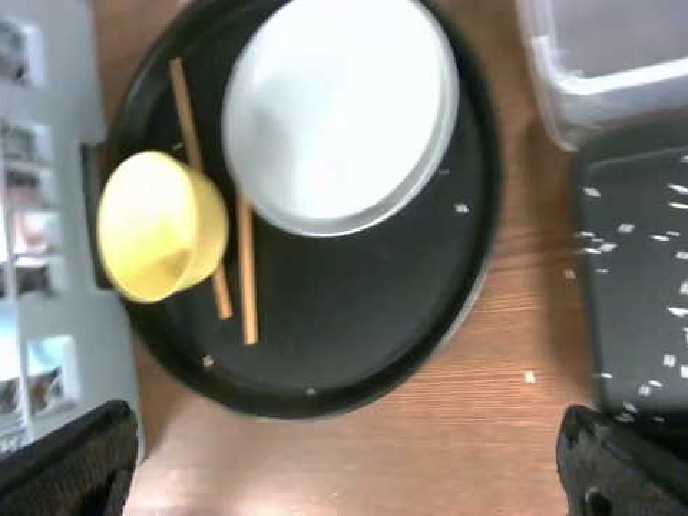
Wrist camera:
1. What is the depth value of the surface at (629, 177)?
roughly 28.4 centimetres
2. In this image, which is closer: the surface at (132, 367) or the surface at (556, 46)?
the surface at (556, 46)
3. Is there a shallow black rectangular tray in this image? Reply YES or NO.
YES
4. The large round black tray located at (363, 343) from the surface at (33, 60), distance?
roughly 39.0 centimetres
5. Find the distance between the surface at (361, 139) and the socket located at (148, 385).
socket not found
6. Find a small yellow bowl. Give the pixel, then the depth in cm.
(161, 225), 42.6 centimetres
